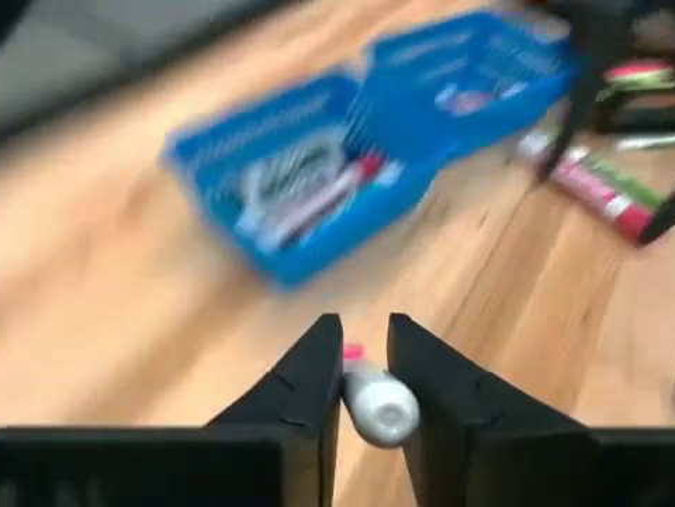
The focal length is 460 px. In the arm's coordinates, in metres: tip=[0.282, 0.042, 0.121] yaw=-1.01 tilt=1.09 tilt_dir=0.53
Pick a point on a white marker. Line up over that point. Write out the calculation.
White marker: pixel (380, 400)
Spot straight below the gripper: (335, 496)
Error right in the picture ≈ -0.002 m
Error up in the picture ≈ -0.027 m (as if seen from straight overhead; perspective puts the point's pixel above the landing spot)
Picture right, in the arm's axes = (cos(yaw), sin(yaw)) = (cos(-1.01), sin(-1.01)) = (0.532, -0.847)
Picture up, in the arm's axes = (-sin(yaw), cos(yaw)) = (0.847, 0.532)
Move = error right × picture right + error up × picture up = -0.002 × (0.532, -0.847) + (-0.027) × (0.847, 0.532) = (-0.024, -0.013) m
Target = tip + move = (0.282, 0.042) + (-0.024, -0.013) = (0.258, 0.029) m
Length of the move = √((-0.024)² + (-0.013)²) = 0.027 m
Already lined up (within 0.02 m)? 0.027 ≥ 0.02, so no
